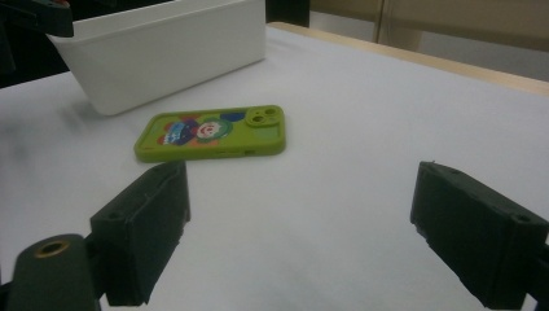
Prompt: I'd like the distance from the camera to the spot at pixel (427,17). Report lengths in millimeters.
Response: 1502 mm.

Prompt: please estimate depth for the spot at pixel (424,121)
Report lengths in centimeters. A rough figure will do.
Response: 30 cm.

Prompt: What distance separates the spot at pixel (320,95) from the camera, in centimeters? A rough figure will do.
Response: 36 cm.

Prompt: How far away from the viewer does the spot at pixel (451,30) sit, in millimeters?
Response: 1458 mm.

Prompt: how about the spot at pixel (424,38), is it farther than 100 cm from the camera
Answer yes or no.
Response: Yes.

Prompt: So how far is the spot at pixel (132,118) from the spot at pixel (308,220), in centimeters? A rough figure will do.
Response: 26 cm.

